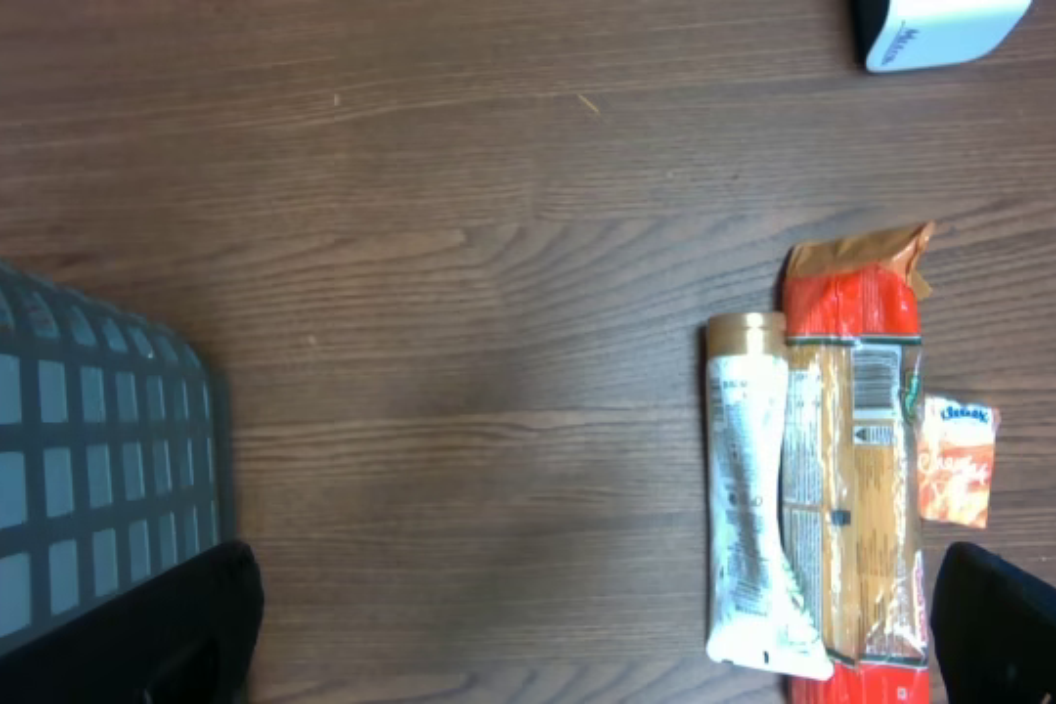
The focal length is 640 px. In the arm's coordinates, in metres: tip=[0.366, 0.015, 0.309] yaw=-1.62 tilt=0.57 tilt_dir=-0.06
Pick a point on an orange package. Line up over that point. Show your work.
Orange package: at (961, 423)
Spot straight below the gripper: (581, 461)
Error right in the picture ≈ 0.228 m
Error up in the picture ≈ 0.026 m
Picture right, in the arm's axes = (cos(yaw), sin(yaw)) = (cos(-1.62), sin(-1.62)) = (-0.049, -0.999)
Picture up, in the arm's axes = (-sin(yaw), cos(yaw)) = (0.999, -0.049)
Move = error right × picture right + error up × picture up = 0.228 × (-0.049, -0.999) + 0.026 × (0.999, -0.049) = (0.015, -0.229) m
Target = tip + move = (0.366, 0.015) + (0.015, -0.229) = (0.381, -0.214) m
Distance to move = √(0.015² + (-0.229)²) = 0.229 m
Lined up already (within 0.02 m)? 0.229 ≥ 0.02, so no
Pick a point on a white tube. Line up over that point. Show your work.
White tube: at (765, 636)
Spot straight below the gripper: (581, 461)
Error right in the picture ≈ 0.106 m
Error up in the picture ≈ -0.096 m
Picture right, in the arm's axes = (cos(yaw), sin(yaw)) = (cos(-1.62), sin(-1.62)) = (-0.049, -0.999)
Picture up, in the arm's axes = (-sin(yaw), cos(yaw)) = (0.999, -0.049)
Move = error right × picture right + error up × picture up = 0.106 × (-0.049, -0.999) + (-0.096) × (0.999, -0.049) = (-0.101, -0.101) m
Target = tip + move = (0.366, 0.015) + (-0.101, -0.101) = (0.265, -0.086) m
Distance to move = √((-0.101)² + (-0.101)²) = 0.143 m
Lined up already (within 0.02 m)? 0.143 ≥ 0.02, so no
